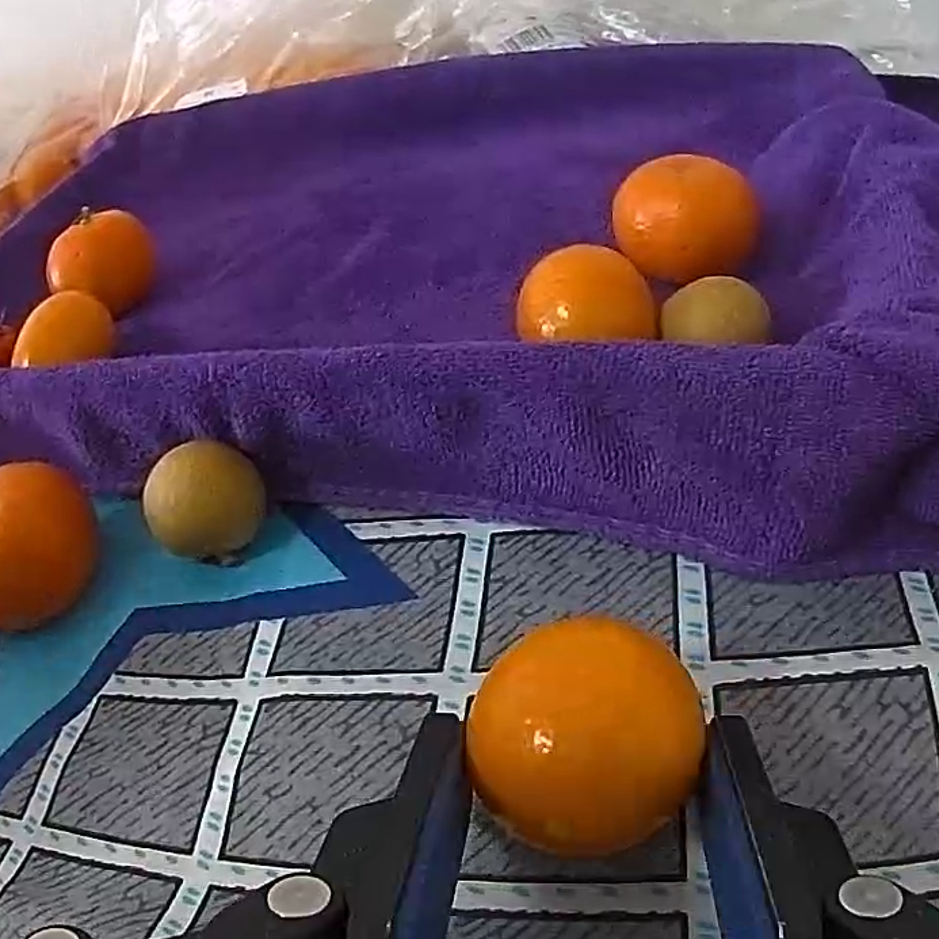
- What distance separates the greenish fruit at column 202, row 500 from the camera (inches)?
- 6.5 inches
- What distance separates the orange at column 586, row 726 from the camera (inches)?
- 4.1 inches
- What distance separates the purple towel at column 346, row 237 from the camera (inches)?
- 10.4 inches
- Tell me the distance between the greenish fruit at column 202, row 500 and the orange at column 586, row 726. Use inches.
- 4.2 inches
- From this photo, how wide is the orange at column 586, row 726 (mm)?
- 33 millimetres
